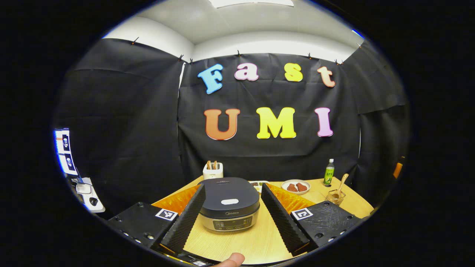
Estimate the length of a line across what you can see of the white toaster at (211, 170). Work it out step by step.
Physical size: about 12.5 cm
Opposite edges: (202, 171), (223, 169)
Size in the image = sqrt((223 - 202)^2 + (171 - 169)^2) = 21 px
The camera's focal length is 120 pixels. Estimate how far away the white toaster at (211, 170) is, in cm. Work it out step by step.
Distance from the camera = focal length * physical size / size in the image = 120 * 12.5 / 21 = 71.4 cm
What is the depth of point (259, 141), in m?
0.985
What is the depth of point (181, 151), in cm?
102.3
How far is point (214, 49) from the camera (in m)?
1.323
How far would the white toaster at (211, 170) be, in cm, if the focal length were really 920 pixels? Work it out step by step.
Distance from the camera = focal length * physical size / size in the image = 920 * 12.5 / 21 = 547.6 cm
